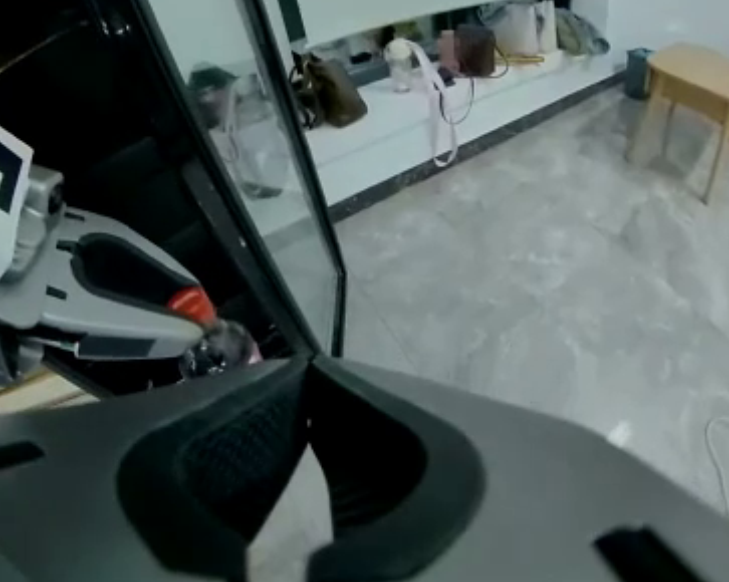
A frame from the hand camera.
Input: What's the length of the vector from the surface at 266,27 to the surface at 535,127? No need to be exact.
Output: Approx. 154 centimetres
Input: What's the length of the vector from the surface at 495,358 to the surface at 557,197? No need to be exact.
Output: Approx. 73 centimetres
Input: What's the length of the vector from the surface at 398,169 to the surface at 450,83? No need to be exact.
Output: Approx. 39 centimetres
Input: Camera distance of the surface at 535,127? No need to be exact.
Output: Approx. 140 centimetres
Input: The surface at 557,197 — depth? No need to be exact.
Output: Approx. 110 centimetres
Input: The surface at 450,83 and the surface at 266,27: which one is nearer to the camera?
Output: The surface at 266,27
Input: Is the surface at 398,169 or is the surface at 495,358 the farther one from the camera?
Output: The surface at 398,169
Input: How far off is the surface at 466,1 from whoever took this picture? No need to be exact.
Output: Approx. 91 centimetres
